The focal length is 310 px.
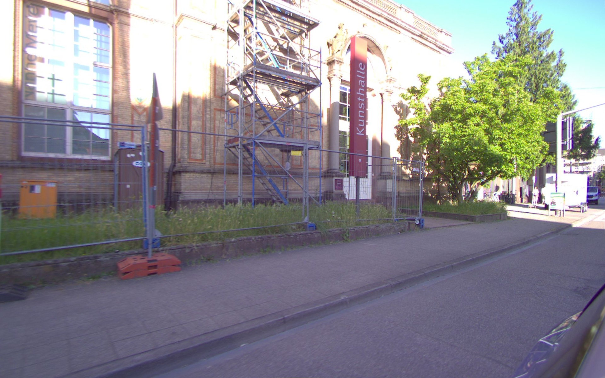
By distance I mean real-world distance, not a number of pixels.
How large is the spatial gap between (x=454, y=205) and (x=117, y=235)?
554 inches

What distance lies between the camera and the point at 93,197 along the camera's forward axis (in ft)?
29.9

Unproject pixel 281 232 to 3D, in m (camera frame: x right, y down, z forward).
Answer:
(-0.36, 0.99, 6.81)

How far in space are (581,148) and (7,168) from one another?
40006 millimetres

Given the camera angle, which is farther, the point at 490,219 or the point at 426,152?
the point at 426,152

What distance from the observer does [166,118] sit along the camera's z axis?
10.3 meters

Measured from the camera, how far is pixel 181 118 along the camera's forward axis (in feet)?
32.3

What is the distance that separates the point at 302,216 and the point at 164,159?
17.2ft

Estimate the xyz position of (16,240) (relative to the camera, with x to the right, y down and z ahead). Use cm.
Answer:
(-393, 74, 436)

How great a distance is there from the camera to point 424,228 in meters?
10.2

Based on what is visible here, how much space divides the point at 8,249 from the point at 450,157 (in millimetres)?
15070

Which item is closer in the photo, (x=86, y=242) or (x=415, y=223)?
(x=86, y=242)

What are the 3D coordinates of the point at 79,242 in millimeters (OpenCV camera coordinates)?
(-3309, 830, 4732)

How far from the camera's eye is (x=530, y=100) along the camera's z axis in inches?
525

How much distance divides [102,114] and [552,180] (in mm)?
26909

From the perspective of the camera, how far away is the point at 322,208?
9413 millimetres

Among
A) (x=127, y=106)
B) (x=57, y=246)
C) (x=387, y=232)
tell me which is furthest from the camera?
(x=127, y=106)

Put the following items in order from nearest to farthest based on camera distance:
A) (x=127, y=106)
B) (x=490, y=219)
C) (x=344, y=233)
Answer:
(x=344, y=233) < (x=127, y=106) < (x=490, y=219)

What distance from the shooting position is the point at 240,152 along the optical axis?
10.5 metres

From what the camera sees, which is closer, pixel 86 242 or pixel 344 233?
pixel 86 242

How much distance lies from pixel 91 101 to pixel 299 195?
7502 millimetres

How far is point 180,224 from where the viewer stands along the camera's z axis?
599 cm

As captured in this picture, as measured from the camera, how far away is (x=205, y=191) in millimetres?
10192
